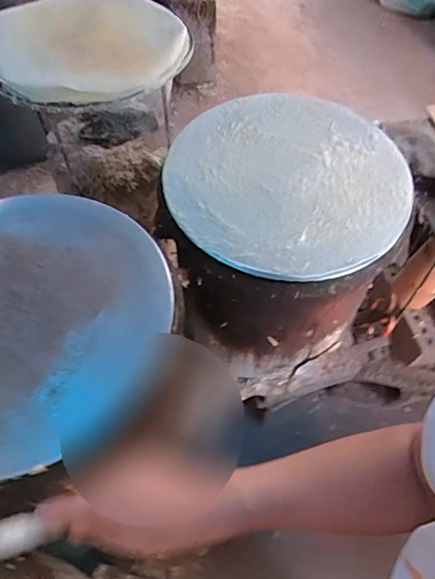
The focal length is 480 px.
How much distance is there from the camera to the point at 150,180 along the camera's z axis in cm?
109.4

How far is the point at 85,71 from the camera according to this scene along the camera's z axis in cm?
88.8

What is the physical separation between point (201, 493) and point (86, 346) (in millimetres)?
220

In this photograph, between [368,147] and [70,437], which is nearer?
[70,437]

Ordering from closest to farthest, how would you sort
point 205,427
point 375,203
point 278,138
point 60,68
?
point 375,203
point 278,138
point 60,68
point 205,427

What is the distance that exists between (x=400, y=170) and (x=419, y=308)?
0.48 m

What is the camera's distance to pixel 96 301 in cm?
58.2

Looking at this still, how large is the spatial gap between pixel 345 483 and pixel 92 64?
0.85 m

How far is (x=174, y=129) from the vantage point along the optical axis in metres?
1.13

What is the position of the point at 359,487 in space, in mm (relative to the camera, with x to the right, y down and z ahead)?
(116, 162, 391)

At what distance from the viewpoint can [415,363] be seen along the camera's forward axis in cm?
115.3

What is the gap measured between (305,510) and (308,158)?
0.53 m

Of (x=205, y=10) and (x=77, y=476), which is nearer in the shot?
(x=77, y=476)

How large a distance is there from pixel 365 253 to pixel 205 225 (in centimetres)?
22.7

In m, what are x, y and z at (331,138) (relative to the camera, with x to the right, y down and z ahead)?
(0.184, -0.246, 0.764)

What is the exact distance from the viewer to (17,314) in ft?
1.85

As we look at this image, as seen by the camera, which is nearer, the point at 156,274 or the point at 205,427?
the point at 156,274

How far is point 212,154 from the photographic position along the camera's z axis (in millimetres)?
758

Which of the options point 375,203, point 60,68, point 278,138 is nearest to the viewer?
point 375,203

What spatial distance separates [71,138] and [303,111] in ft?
1.86

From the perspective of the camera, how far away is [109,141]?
1070 mm

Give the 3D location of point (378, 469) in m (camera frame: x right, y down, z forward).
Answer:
(0.131, 0.146, 0.389)

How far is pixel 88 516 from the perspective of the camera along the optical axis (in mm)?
398
